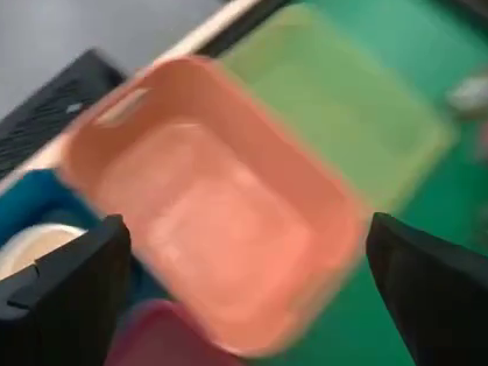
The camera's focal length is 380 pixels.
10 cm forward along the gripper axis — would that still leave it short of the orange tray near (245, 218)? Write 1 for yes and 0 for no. 1
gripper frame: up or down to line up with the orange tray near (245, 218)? down
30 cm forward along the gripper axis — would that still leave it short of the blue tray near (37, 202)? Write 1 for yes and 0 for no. 0
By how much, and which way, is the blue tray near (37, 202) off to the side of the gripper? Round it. 0.15 m to the left
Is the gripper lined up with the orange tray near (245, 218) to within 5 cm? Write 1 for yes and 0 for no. 0
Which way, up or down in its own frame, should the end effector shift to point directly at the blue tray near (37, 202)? down
